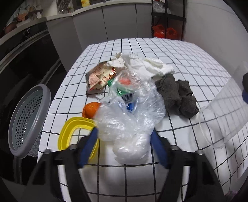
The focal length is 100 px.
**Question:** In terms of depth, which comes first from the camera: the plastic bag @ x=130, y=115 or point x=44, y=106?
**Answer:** plastic bag @ x=130, y=115

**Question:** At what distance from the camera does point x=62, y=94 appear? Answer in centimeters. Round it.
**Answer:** 21

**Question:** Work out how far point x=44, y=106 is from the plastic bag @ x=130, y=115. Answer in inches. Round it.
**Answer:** 8

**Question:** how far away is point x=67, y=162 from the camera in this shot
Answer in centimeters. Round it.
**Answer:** 5

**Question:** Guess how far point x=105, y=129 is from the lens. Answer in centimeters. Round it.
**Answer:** 11

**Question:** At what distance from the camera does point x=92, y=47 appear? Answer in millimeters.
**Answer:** 397

